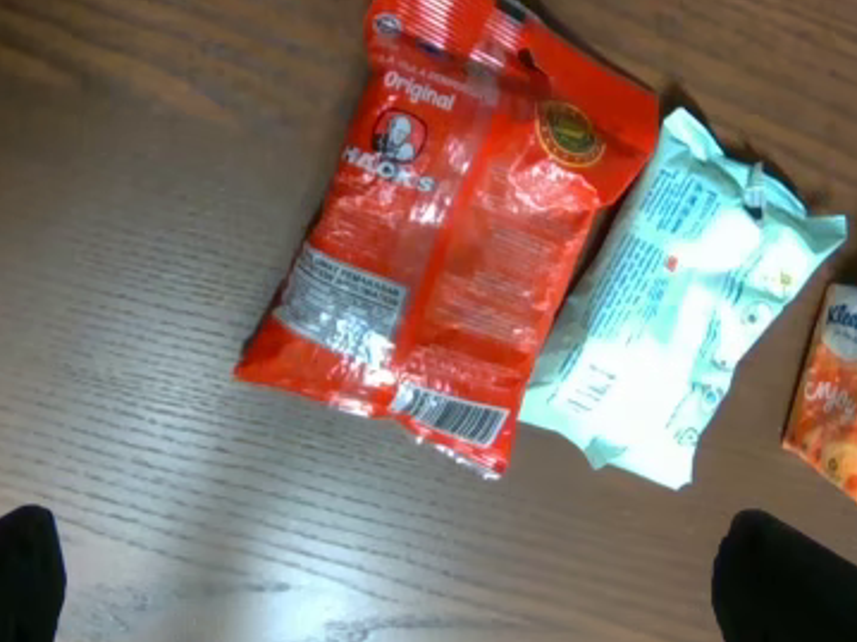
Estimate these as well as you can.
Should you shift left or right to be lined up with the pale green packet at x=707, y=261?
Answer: right
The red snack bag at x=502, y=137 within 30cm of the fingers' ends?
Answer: yes
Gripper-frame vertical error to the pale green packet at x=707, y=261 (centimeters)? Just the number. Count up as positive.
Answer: -5
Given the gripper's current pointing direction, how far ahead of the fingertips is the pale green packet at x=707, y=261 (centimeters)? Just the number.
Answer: 19
